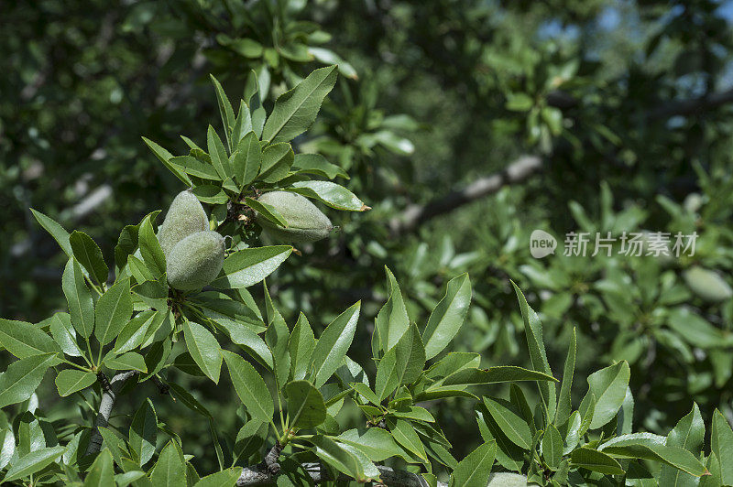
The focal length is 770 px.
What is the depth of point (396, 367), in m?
0.321
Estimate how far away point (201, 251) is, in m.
0.306
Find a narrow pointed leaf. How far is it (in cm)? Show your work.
Position in the image: (333, 345)
Endpoints: (313, 384), (359, 301)
Size in the image = sqrt((359 - 313)^2 + (384 - 301)^2) = 95 px
Actual size ≈ 4.0 cm
Distance = focal length * actual size / size in the image = 770 * 4.0 / 95 = 32.4 cm
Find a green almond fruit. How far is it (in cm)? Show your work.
Position in the image: (295, 218)
Endpoints: (258, 200), (330, 232)
Size in the image = sqrt((330 - 258)^2 + (232 - 200)^2) = 79 px
Actual size ≈ 3.5 cm
Distance = focal length * actual size / size in the image = 770 * 3.5 / 79 = 34.1 cm
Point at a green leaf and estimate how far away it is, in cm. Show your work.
Position in the image: (537, 351)
Endpoints: (513, 283), (553, 416)
Size in the image = sqrt((553 - 513)^2 + (416 - 283)^2) = 139 px
Actual size ≈ 5.9 cm
Distance = focal length * actual size / size in the image = 770 * 5.9 / 139 = 32.7 cm
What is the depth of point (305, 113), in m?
0.351
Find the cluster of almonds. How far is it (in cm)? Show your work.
Position in the image: (209, 244)
Endpoints: (163, 252), (321, 211)
Size in the image = sqrt((321 - 163)^2 + (252 - 211)^2) = 163 px
Actual size ≈ 6.9 cm
Distance = focal length * actual size / size in the image = 770 * 6.9 / 163 = 32.6 cm
